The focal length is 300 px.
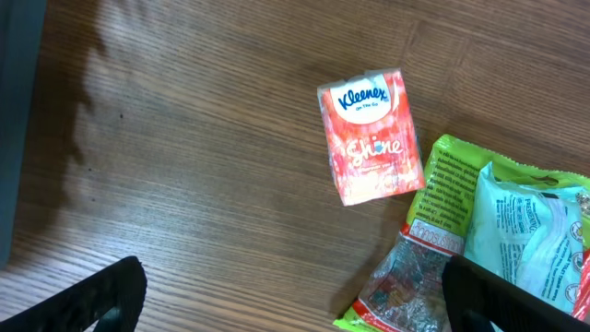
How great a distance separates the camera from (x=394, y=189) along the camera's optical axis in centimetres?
18.5

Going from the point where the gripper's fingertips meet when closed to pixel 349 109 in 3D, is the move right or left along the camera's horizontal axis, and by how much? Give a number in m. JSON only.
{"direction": "right", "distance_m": 0.032}

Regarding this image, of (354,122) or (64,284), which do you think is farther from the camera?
(64,284)

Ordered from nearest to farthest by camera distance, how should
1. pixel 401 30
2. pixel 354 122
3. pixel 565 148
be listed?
pixel 354 122 → pixel 401 30 → pixel 565 148

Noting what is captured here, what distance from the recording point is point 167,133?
0.675 ft

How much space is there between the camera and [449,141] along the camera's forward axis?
20.1 cm

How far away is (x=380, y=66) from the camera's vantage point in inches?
7.88

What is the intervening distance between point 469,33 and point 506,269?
0.154m

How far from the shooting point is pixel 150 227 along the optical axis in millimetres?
221

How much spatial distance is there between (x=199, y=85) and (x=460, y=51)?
6.94 inches

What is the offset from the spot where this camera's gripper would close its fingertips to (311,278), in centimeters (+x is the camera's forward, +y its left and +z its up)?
(14.0, -1.3, -5.4)

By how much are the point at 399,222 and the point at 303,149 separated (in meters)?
0.092

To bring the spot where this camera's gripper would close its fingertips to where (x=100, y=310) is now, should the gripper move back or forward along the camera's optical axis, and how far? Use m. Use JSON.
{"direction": "back", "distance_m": 0.020}

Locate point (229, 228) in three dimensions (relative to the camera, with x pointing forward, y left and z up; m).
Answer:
(0.223, 0.050, -0.046)

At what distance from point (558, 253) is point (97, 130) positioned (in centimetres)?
30.9

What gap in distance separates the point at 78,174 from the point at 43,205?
0.121 ft

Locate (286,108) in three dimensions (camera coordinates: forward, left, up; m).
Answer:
(0.204, 0.007, 0.040)

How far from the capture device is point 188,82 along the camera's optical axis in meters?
0.199

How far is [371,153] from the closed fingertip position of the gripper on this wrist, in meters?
0.104

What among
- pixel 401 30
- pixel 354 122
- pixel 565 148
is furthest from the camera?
pixel 565 148

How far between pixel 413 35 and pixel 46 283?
32.6cm

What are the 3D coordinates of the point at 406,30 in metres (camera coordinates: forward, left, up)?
(0.195, -0.072, 0.089)

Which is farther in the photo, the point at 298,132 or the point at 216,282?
the point at 216,282

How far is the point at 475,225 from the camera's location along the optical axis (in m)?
0.197

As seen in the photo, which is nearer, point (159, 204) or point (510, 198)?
point (510, 198)

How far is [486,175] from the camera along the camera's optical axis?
188 mm

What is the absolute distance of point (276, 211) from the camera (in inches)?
8.69
